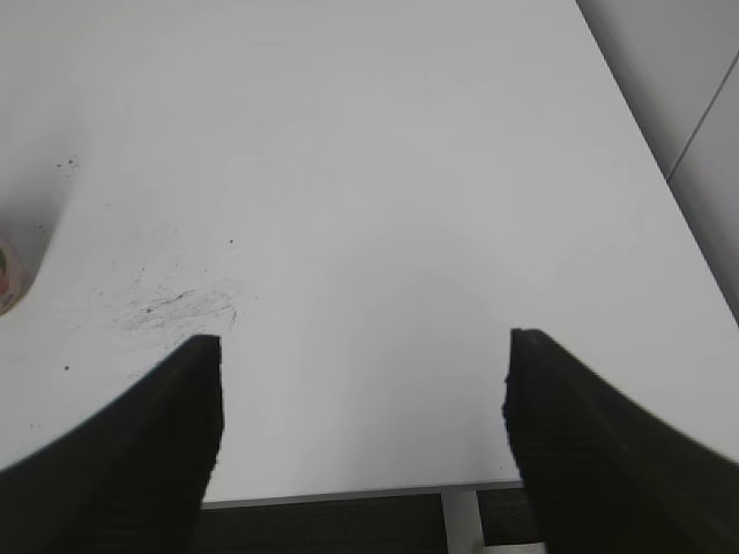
1. Which one is less deep in the scene, the surface at column 605, row 222 or the surface at column 104, row 134?
surface at column 605, row 222
2. How far does the camera sit from the surface at column 189, row 530 (m)? Number only.
0.102
3. Give me the depth of the surface at column 155, row 104. (Unit: m) Number only.
0.525
4. What distance separates the surface at column 661, row 464 from the surface at column 189, row 530 (m)? Number only.
0.078
5. whats closer to the camera the surface at column 465, row 74 or the surface at column 462, row 229
surface at column 462, row 229
6. Checking: how far is the surface at column 661, row 464 from my camera right now (m)? Number only.
0.072
7. Distance, the surface at column 465, row 74 to the surface at column 155, row 104 (m)? Number only.
0.290
